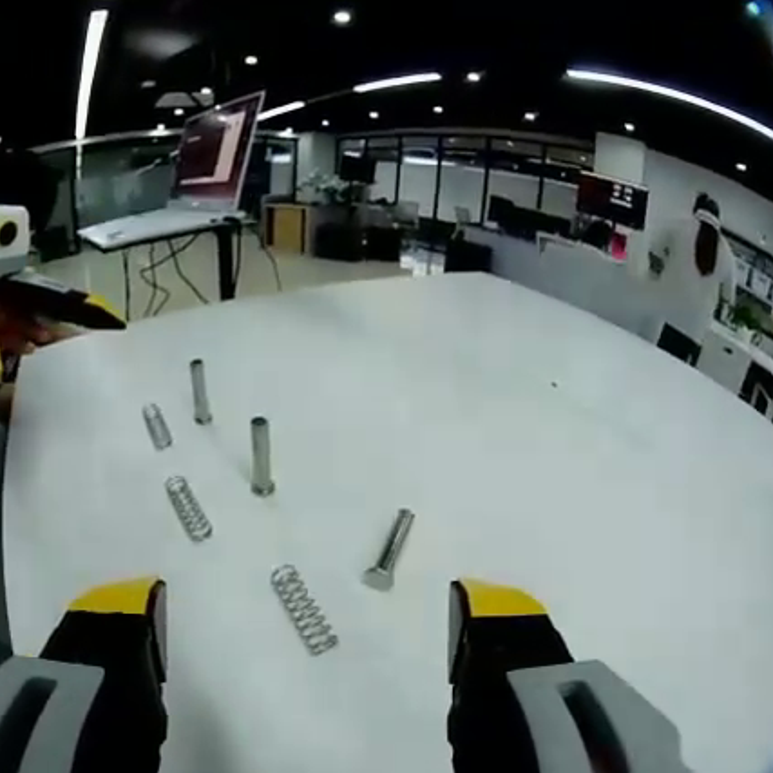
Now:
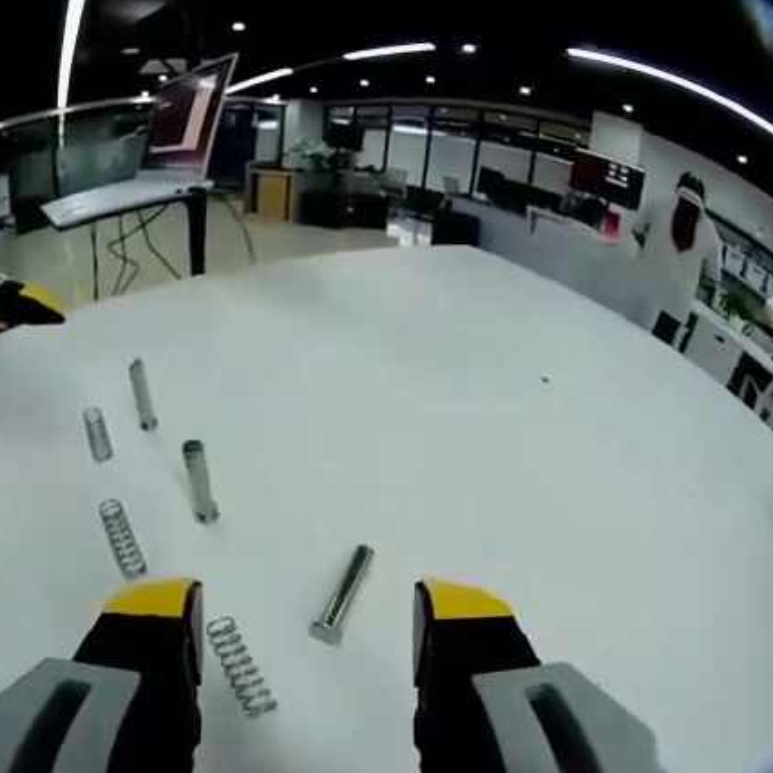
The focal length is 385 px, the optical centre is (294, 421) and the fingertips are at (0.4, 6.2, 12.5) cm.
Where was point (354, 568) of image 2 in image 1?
[398, 527]
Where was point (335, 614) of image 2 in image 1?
[387, 562]
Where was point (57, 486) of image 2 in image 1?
[120, 469]
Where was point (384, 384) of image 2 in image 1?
[412, 388]
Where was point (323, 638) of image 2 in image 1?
[375, 585]
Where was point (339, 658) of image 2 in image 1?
[389, 602]
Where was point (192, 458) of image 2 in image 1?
[258, 432]
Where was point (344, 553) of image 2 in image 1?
[389, 515]
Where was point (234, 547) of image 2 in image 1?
[289, 514]
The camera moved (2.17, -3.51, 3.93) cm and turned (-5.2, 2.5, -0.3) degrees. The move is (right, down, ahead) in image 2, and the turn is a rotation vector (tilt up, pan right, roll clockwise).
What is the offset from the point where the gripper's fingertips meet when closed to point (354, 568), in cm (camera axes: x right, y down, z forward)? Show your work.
Same point in image 1: (398, 527)
Lens distortion: small
With the camera's turn undone = (398, 527) rotated by (5.2, -2.5, 0.3) degrees = (378, 490)
Parallax in y = 490 − 568 = -78 px
Pixels from centre = 490 − 421 = 69 px
Depth = (focal length × move down − pixels from centre × move ahead) / parallax = (385 × (-3.51) − 69 × 3.93) / (-78) = (-1351.35 − 271.17) / (-78) = -1622.52 / (-78) = 20.8 cm
Right of the camera ≈ 3.4 cm
Down from the camera ≈ 8.5 cm
From the fingertips = (right, down, depth) − fingertips = (3.4, 8.5, 20.8) − (0.4, 6.2, 12.5) = (3.0, 2.3, 8.3) cm
Would closing now pinch that exact spot? no
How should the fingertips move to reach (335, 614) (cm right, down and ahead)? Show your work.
Same point in image 1: (387, 562)
Lens distortion: too large to triangulate
Depth by eye ≈ 18.0 cm
Right of the camera ≈ 2.1 cm
Down from the camera ≈ 10.0 cm
From the fingertips = (right, down, depth) − fingertips = (2.1, 10.0, 18.0) − (0.4, 6.2, 12.5) = (1.7, 3.8, 5.5) cm
Would closing now pinch that exact spot? no
